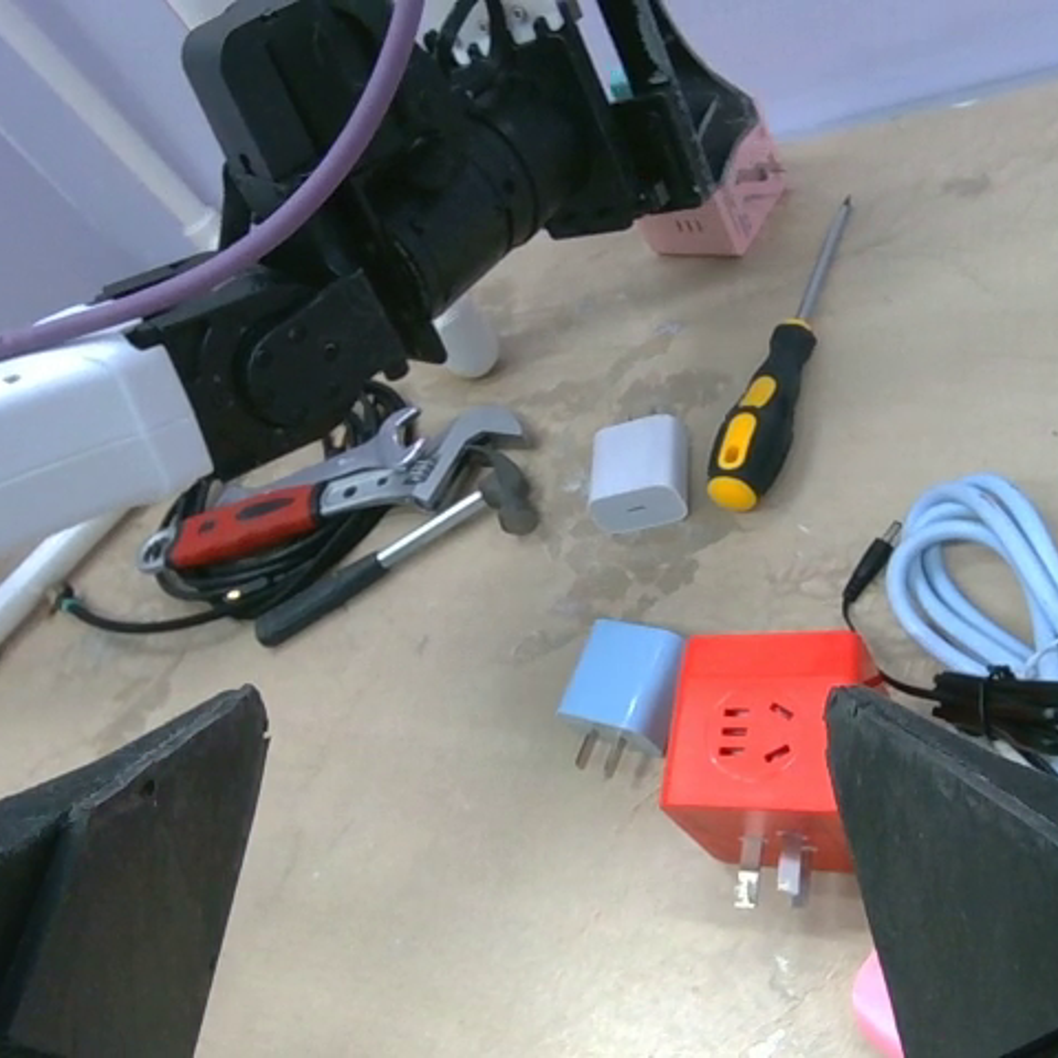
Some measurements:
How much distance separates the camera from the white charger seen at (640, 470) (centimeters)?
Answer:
Close to 41.8 cm.
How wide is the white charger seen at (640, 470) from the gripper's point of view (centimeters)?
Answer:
4.4 cm
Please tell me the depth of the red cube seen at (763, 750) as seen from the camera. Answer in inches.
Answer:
Maybe 11.2 in.
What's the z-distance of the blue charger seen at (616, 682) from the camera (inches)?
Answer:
The blue charger seen at (616, 682) sits about 14.2 in away.
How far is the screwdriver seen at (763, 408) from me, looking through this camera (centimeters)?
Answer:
Around 40.4 cm.
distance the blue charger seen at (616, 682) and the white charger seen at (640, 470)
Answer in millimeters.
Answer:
Roughly 102 mm.
